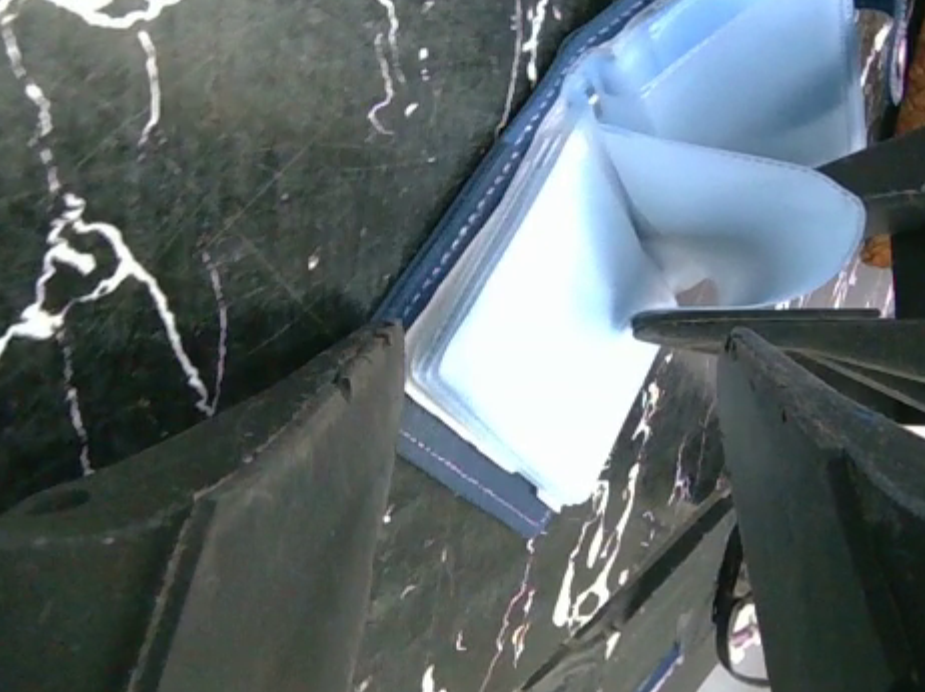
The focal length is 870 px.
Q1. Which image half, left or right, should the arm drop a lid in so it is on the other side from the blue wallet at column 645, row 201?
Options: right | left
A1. left

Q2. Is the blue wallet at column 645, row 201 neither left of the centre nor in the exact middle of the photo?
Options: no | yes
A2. yes

